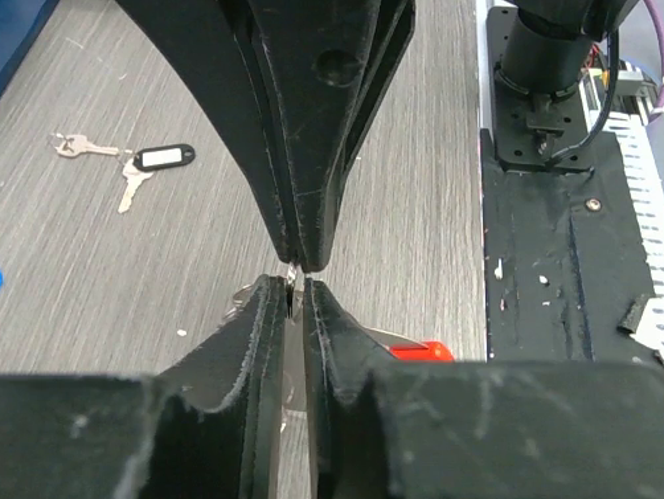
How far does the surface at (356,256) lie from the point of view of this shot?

35.8cm.

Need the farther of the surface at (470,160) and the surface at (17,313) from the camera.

The surface at (470,160).

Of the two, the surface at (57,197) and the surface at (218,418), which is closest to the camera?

The surface at (218,418).

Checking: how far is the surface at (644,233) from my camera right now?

36.7cm.

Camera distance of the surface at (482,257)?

35.8cm.

